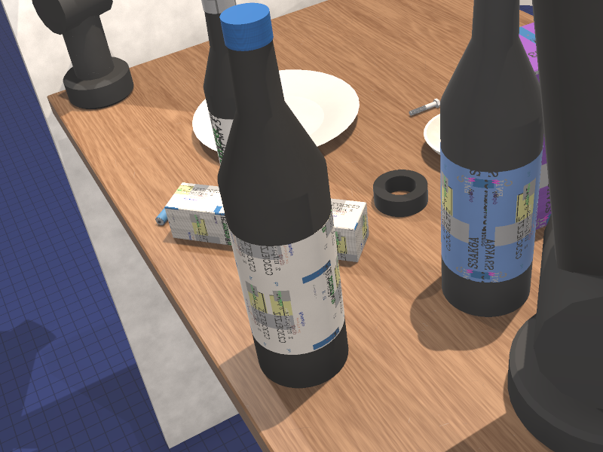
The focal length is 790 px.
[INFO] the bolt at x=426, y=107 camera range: 92.3 cm
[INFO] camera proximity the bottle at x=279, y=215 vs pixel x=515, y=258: the bottle at x=279, y=215
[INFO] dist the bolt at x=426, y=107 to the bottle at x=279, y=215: 45.6 cm
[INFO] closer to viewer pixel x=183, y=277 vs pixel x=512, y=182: pixel x=512, y=182
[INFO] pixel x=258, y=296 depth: 57.2 cm
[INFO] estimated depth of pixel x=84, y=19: 96.8 cm
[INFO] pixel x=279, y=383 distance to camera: 63.1 cm
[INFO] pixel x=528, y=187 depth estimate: 58.7 cm
